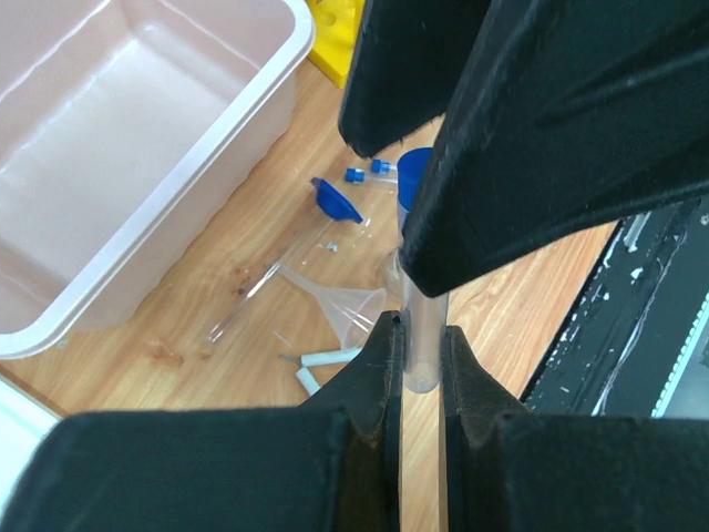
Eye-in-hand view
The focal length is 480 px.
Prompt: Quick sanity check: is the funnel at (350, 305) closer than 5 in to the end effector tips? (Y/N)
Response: N.

